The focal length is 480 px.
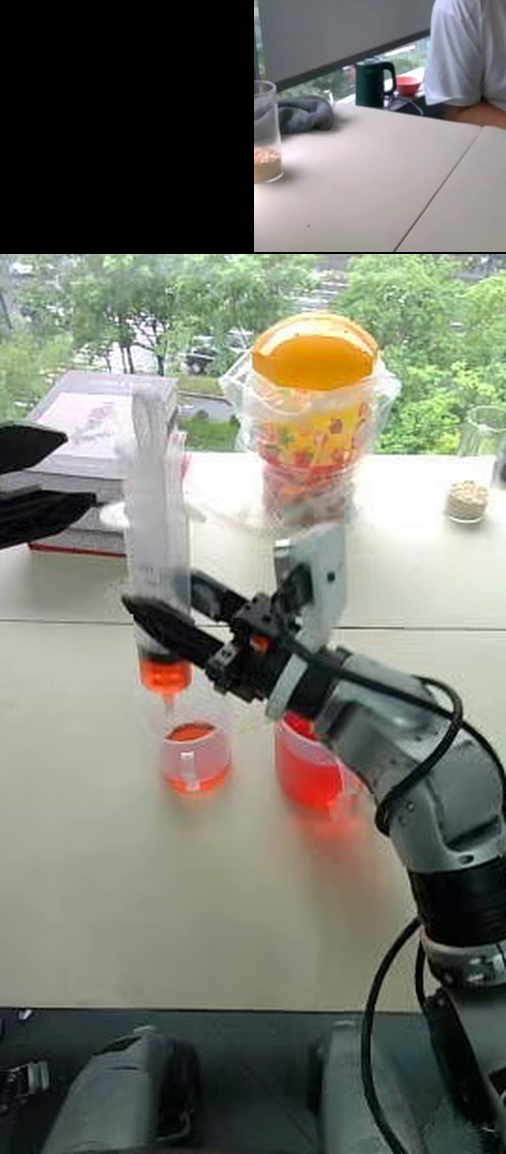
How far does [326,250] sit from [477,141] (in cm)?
37.9

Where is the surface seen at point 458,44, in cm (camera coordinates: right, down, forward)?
(16.1, -16.7, 101.9)

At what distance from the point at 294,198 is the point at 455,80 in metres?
0.566

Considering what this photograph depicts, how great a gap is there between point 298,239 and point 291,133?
295 mm

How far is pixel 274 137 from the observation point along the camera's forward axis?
628 millimetres

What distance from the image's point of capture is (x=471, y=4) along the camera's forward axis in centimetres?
100.1

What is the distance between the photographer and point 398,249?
0.489 meters

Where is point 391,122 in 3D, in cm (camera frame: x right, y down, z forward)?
(1.9, -0.3, 83.5)

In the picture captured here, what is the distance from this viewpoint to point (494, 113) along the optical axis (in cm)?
104.9

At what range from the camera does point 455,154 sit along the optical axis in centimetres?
72.0

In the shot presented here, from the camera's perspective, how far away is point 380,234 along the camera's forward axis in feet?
1.681

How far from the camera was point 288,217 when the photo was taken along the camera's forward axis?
0.537 m

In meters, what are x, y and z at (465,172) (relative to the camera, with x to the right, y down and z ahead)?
(0.118, 0.065, 0.660)

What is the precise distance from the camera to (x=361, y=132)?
78.1cm

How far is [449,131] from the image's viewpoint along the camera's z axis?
815 millimetres
